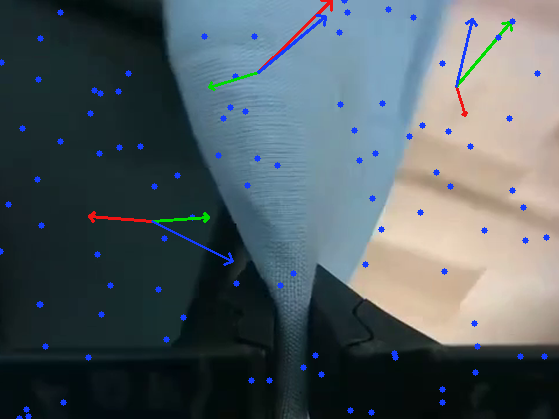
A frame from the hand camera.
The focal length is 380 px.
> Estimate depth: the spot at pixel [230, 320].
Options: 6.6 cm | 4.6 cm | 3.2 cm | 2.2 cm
6.6 cm
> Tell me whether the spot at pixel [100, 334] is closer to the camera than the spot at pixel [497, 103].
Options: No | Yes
No
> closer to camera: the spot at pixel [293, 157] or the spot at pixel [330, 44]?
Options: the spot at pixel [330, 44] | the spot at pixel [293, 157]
the spot at pixel [293, 157]
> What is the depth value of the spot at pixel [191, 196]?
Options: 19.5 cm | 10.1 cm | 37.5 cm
19.5 cm
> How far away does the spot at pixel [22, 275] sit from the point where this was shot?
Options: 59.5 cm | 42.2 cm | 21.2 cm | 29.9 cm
21.2 cm
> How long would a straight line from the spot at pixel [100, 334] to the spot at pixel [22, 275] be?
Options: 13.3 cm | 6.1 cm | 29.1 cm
6.1 cm
